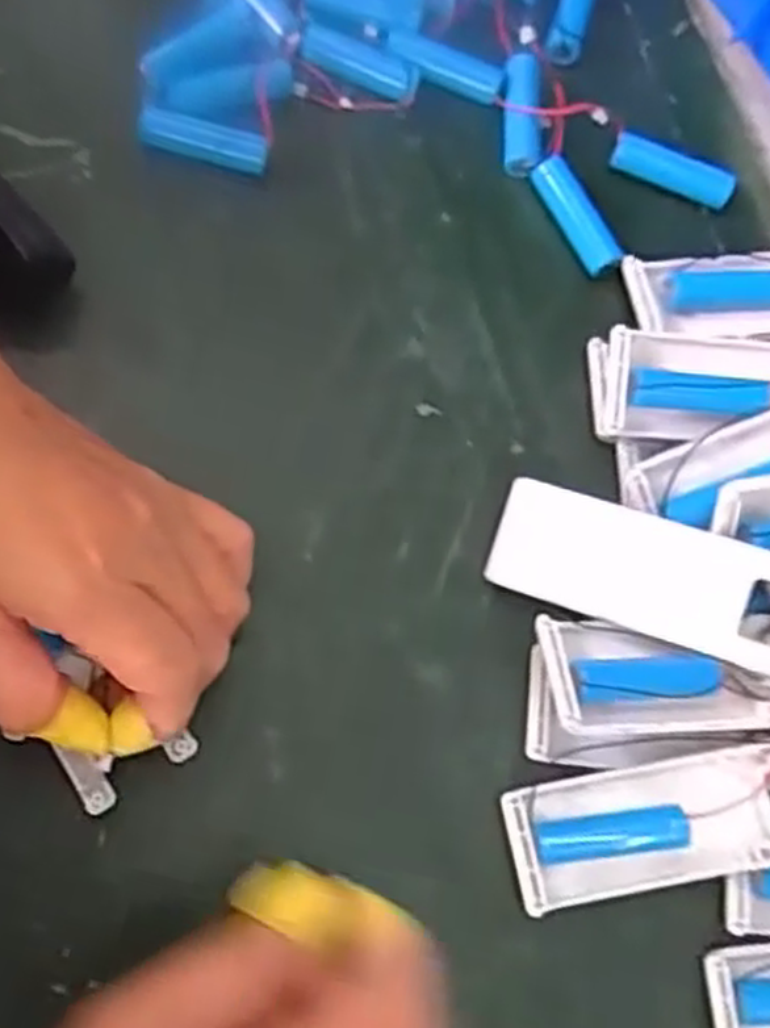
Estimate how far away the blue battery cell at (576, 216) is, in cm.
39.3
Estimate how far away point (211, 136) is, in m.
0.375
